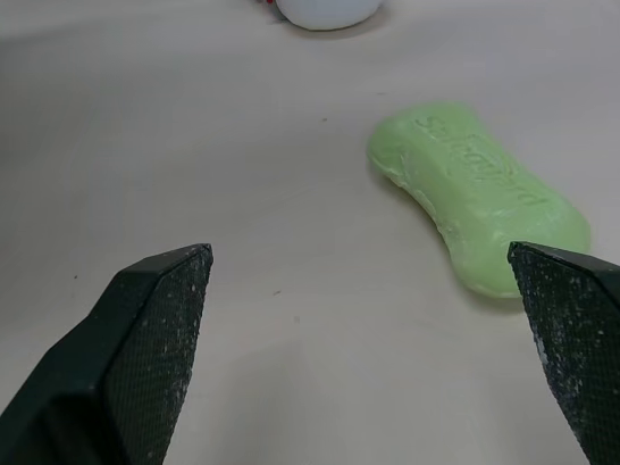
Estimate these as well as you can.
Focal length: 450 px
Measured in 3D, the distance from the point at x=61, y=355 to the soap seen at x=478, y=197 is one hundred twenty-nine millimetres.
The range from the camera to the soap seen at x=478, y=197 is one hundred forty-eight millimetres.
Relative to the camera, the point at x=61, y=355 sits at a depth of sixty millimetres.
